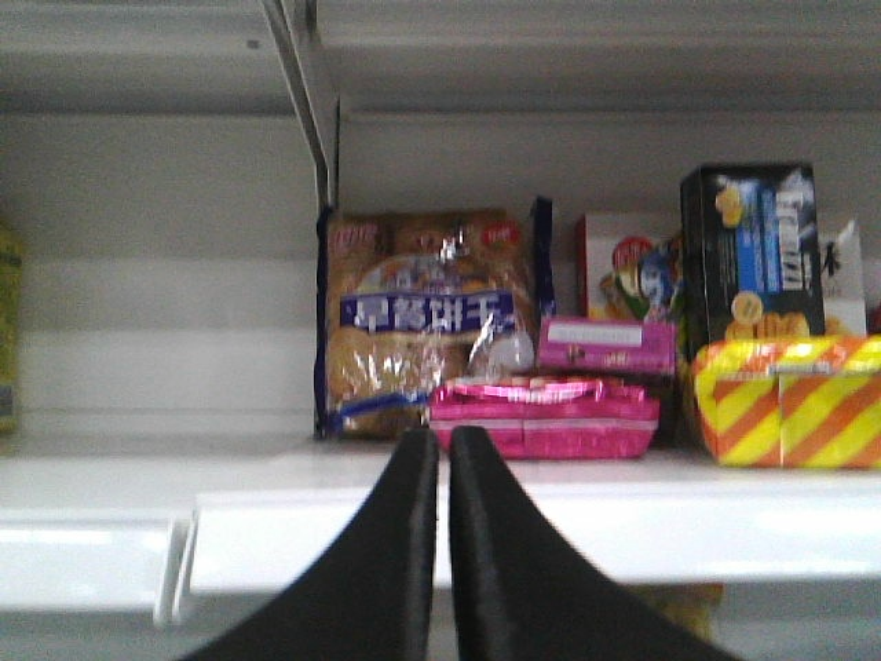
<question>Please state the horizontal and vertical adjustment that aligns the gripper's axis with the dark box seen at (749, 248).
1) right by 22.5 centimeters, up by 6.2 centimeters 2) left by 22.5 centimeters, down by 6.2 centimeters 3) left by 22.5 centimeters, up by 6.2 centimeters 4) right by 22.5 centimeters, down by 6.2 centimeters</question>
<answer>4</answer>
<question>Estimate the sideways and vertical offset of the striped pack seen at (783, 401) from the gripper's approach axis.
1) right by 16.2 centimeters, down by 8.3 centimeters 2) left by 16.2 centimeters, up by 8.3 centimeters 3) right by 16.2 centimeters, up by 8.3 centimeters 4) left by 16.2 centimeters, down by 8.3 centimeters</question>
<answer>1</answer>
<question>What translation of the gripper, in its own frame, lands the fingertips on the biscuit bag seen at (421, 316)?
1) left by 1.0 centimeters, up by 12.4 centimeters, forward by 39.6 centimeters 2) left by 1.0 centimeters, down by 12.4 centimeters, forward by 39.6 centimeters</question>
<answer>2</answer>
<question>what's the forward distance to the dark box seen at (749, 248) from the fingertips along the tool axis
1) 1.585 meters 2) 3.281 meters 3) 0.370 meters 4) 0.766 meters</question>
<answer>3</answer>
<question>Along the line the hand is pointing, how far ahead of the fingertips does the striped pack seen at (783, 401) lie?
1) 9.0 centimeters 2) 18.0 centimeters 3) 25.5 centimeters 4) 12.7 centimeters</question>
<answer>2</answer>
